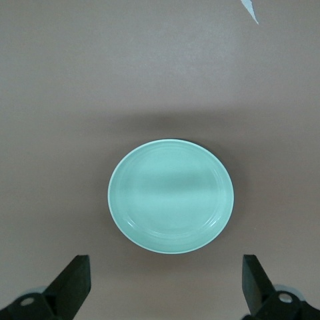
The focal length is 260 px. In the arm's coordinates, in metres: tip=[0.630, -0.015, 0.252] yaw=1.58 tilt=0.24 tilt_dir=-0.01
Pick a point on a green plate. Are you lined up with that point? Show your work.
Green plate: pixel (171, 196)
Spot straight below the gripper: (177, 150)
Gap right in the image: about -0.013 m
Gap up in the image: about -0.079 m
Image right, in the arm's axes = (cos(yaw), sin(yaw)) = (cos(1.58), sin(1.58)) = (-0.009, 1.000)
Image up, in the arm's axes = (-sin(yaw), cos(yaw)) = (-1.000, -0.009)
Move = gap right * image right + gap up * image up = -0.013 * (-0.009, 1.000) + (-0.079) * (-1.000, -0.009) = (0.079, -0.012) m
Target = tip + move = (0.630, -0.015) + (0.079, -0.012) = (0.709, -0.027) m
Length of the move = sqrt(0.079^2 + (-0.012)^2) = 0.080 m
Lined up (within 0.02 m)? 0.080 >= 0.02, so no
